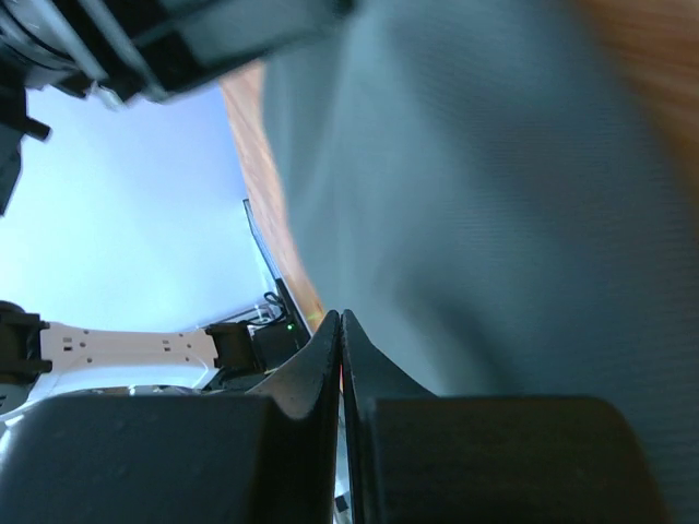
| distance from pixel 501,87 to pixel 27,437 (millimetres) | 99 |
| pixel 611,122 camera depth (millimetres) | 76 |
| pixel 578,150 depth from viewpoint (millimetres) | 83 |
